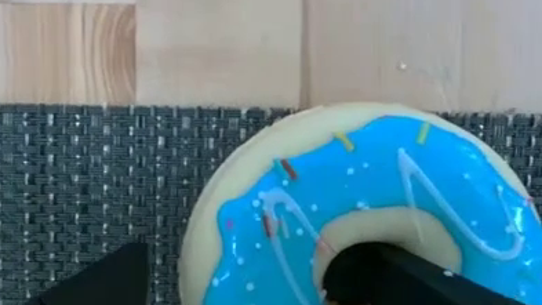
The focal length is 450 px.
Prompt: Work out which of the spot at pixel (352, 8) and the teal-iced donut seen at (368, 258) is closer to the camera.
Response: the teal-iced donut seen at (368, 258)

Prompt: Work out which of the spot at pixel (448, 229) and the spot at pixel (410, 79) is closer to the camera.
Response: the spot at pixel (448, 229)

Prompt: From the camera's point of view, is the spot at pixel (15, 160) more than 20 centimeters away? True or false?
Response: false

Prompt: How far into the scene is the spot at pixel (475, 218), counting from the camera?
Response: ~9.7 centimeters

